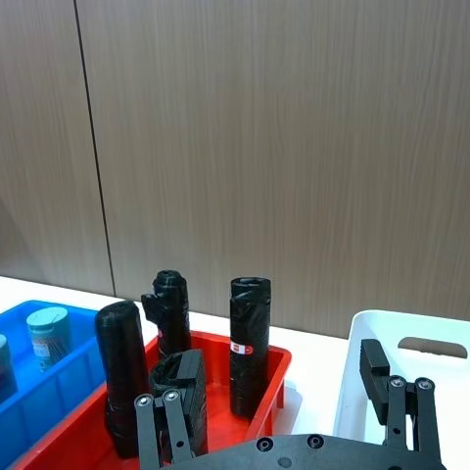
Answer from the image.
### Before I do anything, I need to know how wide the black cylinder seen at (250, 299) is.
Around 4.2 cm across.

